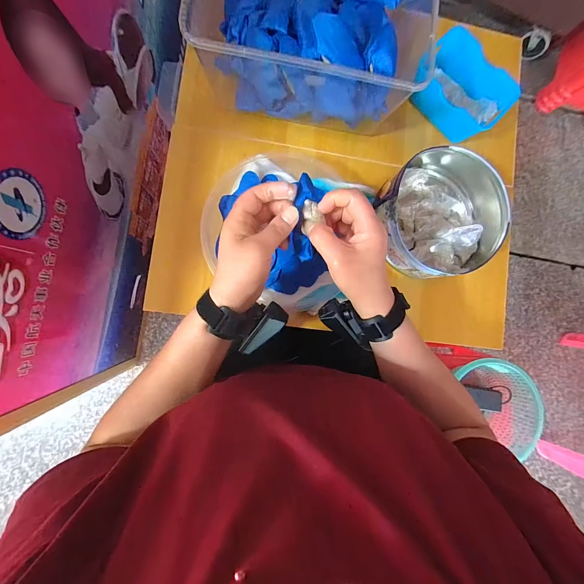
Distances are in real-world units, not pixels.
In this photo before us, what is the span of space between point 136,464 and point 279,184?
27.8 centimetres

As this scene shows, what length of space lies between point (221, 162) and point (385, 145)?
27.6 centimetres

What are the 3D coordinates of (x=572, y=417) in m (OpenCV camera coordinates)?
(0.959, 0.427, 0.974)

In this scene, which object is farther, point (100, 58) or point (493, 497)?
point (100, 58)

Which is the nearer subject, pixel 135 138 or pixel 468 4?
pixel 135 138

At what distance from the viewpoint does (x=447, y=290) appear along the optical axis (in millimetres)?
489

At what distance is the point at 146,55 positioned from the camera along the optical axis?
2.055 feet

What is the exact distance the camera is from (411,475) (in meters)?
0.206

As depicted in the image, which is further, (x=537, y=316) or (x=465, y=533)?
(x=537, y=316)

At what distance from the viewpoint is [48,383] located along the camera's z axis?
0.485 m

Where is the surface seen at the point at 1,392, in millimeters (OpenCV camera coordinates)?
(-405, 141, 397)

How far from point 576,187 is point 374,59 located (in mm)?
1146

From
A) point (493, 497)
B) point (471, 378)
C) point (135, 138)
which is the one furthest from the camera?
point (471, 378)

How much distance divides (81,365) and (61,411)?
0.416 metres

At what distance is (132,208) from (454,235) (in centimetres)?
67.5

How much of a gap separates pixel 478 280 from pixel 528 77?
1039mm

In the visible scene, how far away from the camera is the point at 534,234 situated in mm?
1039

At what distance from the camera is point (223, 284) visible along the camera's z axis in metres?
0.296

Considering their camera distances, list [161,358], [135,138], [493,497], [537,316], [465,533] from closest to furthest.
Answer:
[465,533] < [493,497] < [161,358] < [135,138] < [537,316]

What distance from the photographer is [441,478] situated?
20.8 cm

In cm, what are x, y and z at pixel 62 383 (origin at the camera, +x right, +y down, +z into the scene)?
(-42.1, 16.8, 52.3)

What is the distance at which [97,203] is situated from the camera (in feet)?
1.771

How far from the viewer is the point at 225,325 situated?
30.5 cm
